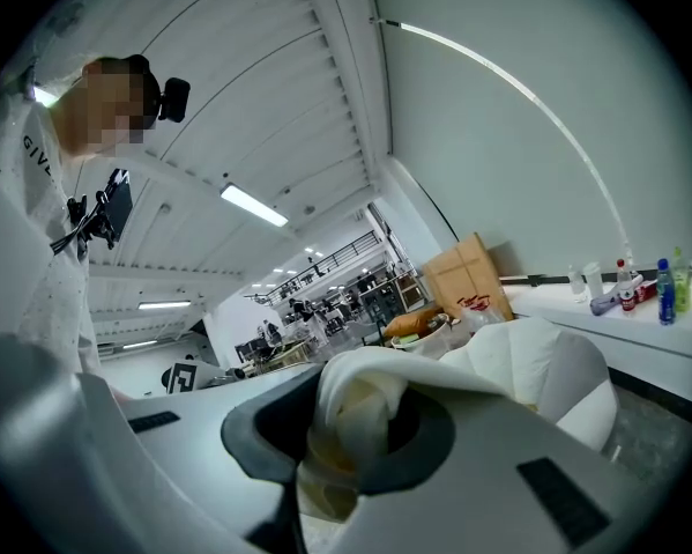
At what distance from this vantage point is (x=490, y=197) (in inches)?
43.90

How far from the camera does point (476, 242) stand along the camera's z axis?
125.0 cm

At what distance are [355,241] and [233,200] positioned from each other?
14.406 ft

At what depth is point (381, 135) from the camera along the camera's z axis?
6.468 ft

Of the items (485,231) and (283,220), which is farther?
(283,220)

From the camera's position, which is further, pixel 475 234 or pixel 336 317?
pixel 336 317

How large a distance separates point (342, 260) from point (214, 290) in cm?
389.9

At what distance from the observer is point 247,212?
8.193 feet

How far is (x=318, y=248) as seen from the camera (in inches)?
227.24

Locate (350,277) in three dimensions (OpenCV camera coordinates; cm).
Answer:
(15.2, 0.2, 563.6)

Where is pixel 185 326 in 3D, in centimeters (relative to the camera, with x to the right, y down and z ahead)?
(-483.1, 152.4, 393.5)

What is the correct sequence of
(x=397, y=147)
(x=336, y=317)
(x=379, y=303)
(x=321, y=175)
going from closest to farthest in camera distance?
(x=397, y=147) → (x=321, y=175) → (x=379, y=303) → (x=336, y=317)

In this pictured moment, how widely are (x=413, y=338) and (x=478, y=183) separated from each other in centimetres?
146.9

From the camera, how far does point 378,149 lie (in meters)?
2.249

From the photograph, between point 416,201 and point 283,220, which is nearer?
point 416,201

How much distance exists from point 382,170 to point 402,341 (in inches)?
99.50

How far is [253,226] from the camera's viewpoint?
2.881 meters

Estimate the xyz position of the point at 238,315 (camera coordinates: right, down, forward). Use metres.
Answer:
(-3.262, 1.174, 4.670)

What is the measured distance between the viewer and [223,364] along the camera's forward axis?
13.343 feet

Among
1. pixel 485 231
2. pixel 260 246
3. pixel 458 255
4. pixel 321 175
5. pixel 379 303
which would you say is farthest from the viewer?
pixel 379 303

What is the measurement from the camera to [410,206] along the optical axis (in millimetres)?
2367

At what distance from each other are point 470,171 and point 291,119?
6.244 ft

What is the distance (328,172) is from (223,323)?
482.7 cm
